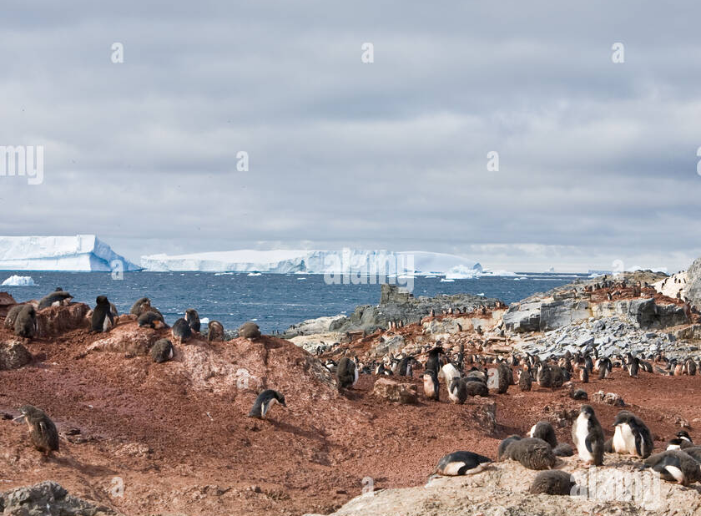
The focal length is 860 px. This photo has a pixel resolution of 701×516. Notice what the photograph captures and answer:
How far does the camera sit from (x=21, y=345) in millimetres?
21040

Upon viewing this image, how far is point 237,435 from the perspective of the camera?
745 inches

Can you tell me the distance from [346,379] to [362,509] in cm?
1201

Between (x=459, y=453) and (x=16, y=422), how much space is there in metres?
8.50

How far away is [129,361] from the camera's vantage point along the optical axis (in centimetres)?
2129

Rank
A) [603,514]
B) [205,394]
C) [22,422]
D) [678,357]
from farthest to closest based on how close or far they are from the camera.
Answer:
[678,357], [205,394], [22,422], [603,514]

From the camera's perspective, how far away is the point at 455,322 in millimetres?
54563

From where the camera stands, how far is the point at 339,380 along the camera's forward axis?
23.3 meters

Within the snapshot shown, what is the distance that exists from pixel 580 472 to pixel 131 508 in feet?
24.1

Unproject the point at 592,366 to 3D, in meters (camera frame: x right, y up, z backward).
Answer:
(10.79, -4.85, -37.87)

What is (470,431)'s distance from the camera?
21.0 metres

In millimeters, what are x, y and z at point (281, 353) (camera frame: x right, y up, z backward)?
(-1778, -2477, -22200)

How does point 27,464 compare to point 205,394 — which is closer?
point 27,464

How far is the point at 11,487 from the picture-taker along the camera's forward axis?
14.1 metres

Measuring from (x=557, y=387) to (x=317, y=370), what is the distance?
12.2m

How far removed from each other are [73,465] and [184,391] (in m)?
5.13

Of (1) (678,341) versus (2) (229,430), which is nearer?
(2) (229,430)

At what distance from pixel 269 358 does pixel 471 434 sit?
5.44m

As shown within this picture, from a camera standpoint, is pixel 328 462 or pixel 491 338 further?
pixel 491 338

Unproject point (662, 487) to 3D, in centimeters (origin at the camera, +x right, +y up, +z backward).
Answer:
(448, -329, -1210)

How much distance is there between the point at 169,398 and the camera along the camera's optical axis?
20.1 m

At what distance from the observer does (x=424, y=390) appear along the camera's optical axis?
79.6ft

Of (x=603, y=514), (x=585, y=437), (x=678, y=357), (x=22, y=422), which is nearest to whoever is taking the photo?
(x=603, y=514)
